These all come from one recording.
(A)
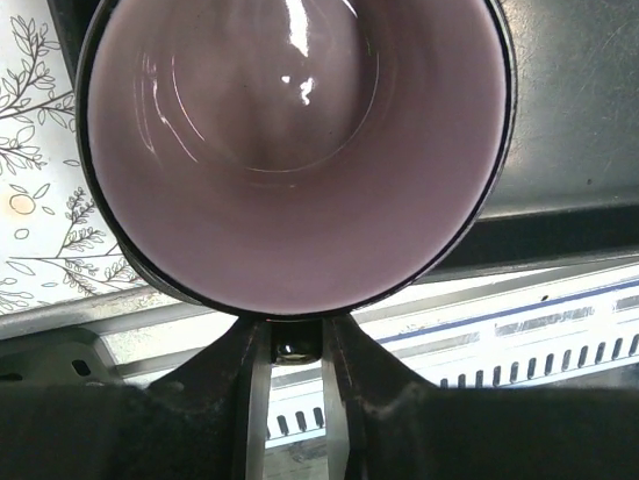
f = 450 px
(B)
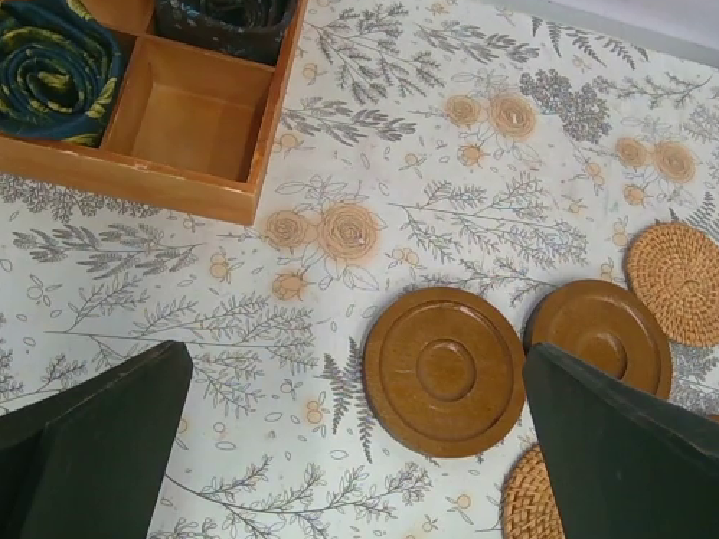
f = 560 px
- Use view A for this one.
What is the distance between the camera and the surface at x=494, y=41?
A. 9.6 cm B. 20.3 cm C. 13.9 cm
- A
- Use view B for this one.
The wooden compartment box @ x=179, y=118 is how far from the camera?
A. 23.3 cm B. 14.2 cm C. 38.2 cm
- C
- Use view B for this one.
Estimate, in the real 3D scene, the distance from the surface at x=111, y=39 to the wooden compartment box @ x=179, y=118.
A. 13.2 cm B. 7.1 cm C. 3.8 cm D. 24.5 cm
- B
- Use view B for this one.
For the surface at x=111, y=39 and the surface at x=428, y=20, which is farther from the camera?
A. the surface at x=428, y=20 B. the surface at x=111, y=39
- A
